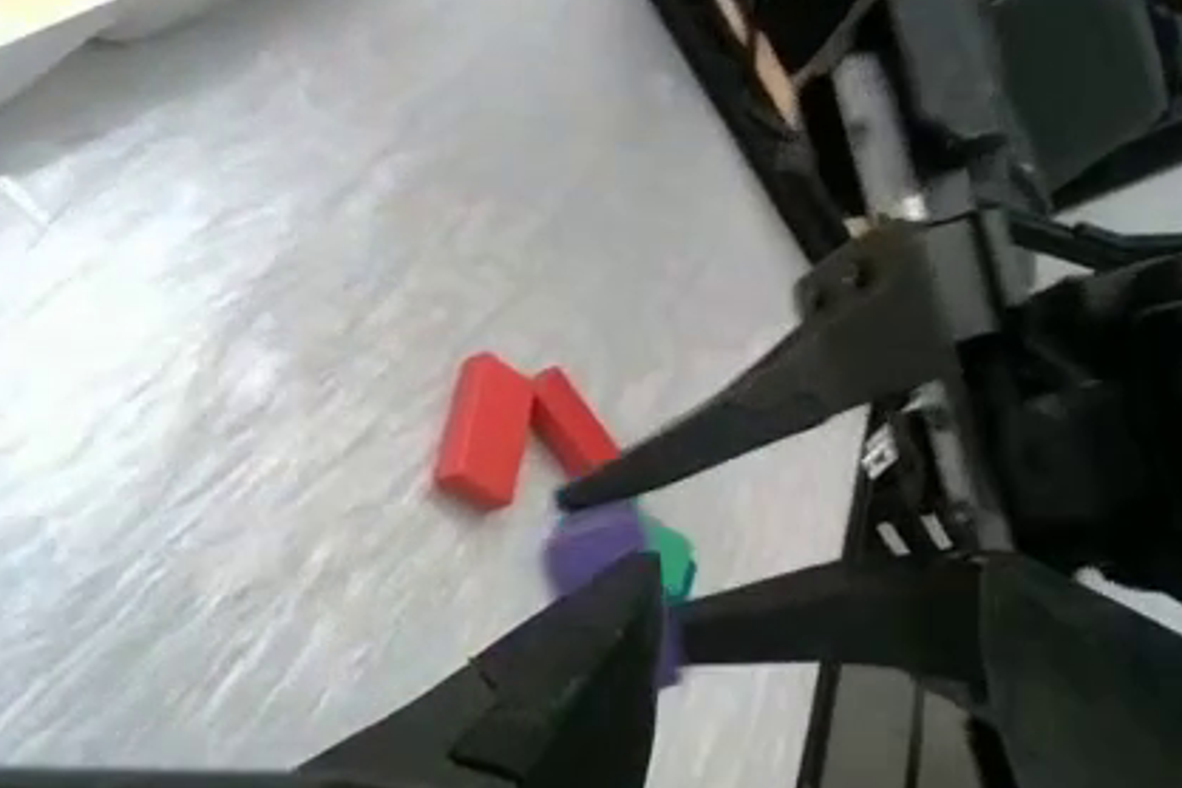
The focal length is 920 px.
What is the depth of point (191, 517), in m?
0.279
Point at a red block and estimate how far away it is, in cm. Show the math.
Location: (494, 395)
Edge pixels: (449, 422), (526, 441)
Span in the image = sqrt((526 - 449)**2 + (441 - 422)**2) = 79 px
Real span ~ 3.2 cm
Depth = focal length * real span / span in the image = 920 * 3.2 / 79 = 37.3 cm
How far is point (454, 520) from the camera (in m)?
0.364
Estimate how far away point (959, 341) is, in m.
0.167
